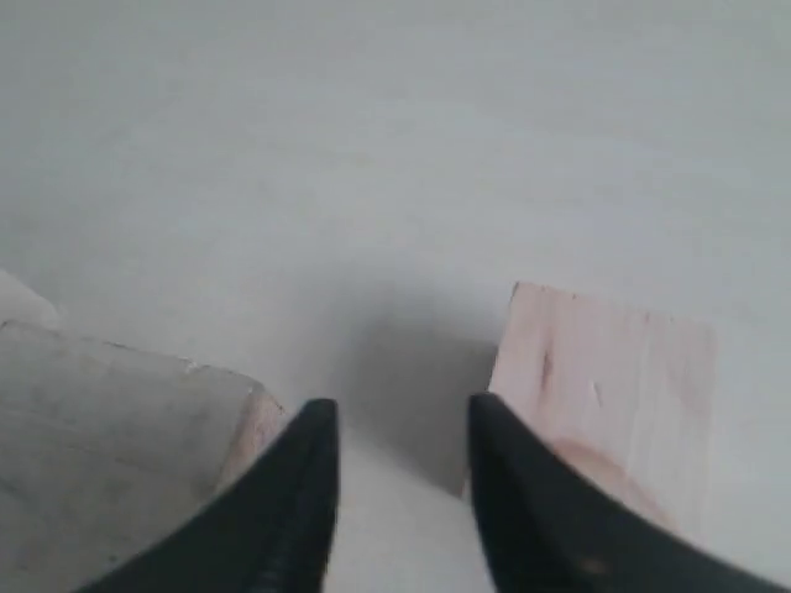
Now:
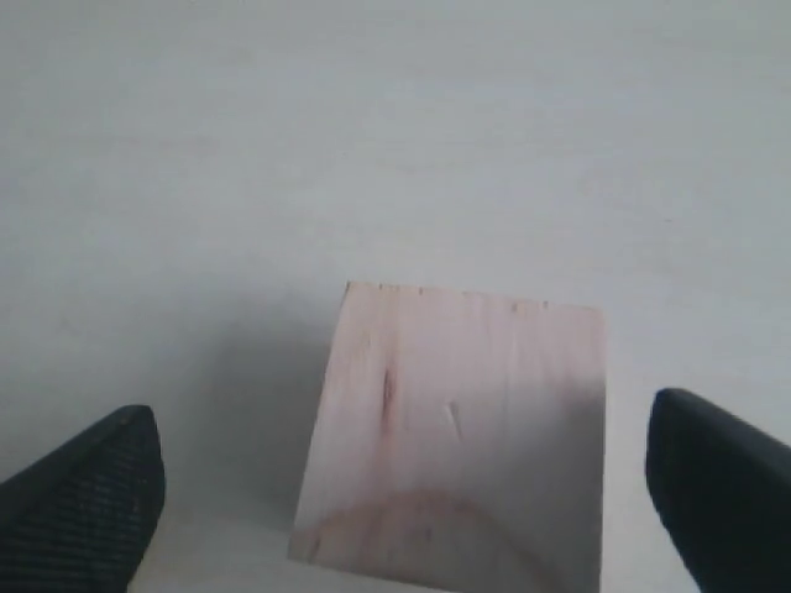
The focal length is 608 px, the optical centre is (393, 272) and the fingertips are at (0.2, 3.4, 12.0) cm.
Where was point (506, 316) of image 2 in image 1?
[640, 323]
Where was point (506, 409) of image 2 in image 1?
[637, 393]
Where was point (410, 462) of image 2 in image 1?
[562, 421]
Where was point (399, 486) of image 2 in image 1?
[554, 435]
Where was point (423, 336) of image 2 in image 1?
[576, 329]
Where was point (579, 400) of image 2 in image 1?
[694, 394]
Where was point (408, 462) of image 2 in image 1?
[561, 420]
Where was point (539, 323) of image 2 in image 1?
[666, 331]
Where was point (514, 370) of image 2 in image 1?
[645, 365]
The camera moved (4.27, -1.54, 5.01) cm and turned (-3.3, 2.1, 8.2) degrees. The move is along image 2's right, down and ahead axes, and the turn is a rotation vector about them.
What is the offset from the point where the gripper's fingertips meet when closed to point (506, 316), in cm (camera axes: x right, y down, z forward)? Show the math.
Same point in image 1: (640, 323)
Lens distortion: small
With the camera's turn undone = (640, 323) rotated by (3.3, -2.1, -8.2) degrees = (616, 254)
Parallax in x = 616 - 506 = 110 px
Pixels from centre = 616 - 393 = 223 px
Depth = (focal length * move right - pixels from centre * move ahead) / parallax = (608 * 4.27 - 223 * 5.01) / 110 = (2596.16 - 1117.23) / 110 = 1478.93 / 110 = 13.4 cm
Right of the camera = (x - centre x) * depth / focal length = (506 - 393) * 13.4 / 608 = 2.5 cm
Down from the camera = (y - centre y) * depth / focal length = (316 - 272) * 13.4 / 608 = 1.0 cm
From the fingertips = (right, down, depth) - fingertips = (2.5, 1.0, 13.4) - (0.2, 3.4, 12.0) = (2.3, -2.4, 1.4) cm
Between the fingers? no
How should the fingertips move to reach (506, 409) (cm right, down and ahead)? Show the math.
Same point in image 1: (637, 393)
Lens distortion: small
With the camera's turn undone = (637, 393) rotated by (3.3, -2.1, -8.2) degrees = (622, 322)
Parallax in x = 622 - 506 = 116 px
Pixels from centre = 622 - 393 = 229 px
Depth = (focal length * move right - pixels from centre * move ahead) / parallax = (608 * 4.27 - 229 * 5.01) / 116 = (2596.16 - 1147.29) / 116 = 1448.87 / 116 = 12.5 cm
Right of the camera = (x - centre x) * depth / focal length = (506 - 393) * 12.5 / 608 = 2.3 cm
Down from the camera = (y - centre y) * depth / focal length = (409 - 272) * 12.5 / 608 = 2.8 cm
From the fingertips = (right, down, depth) - fingertips = (2.3, 2.8, 12.5) - (0.2, 3.4, 12.0) = (2.1, -0.6, 0.5) cm
Between the fingers? maybe
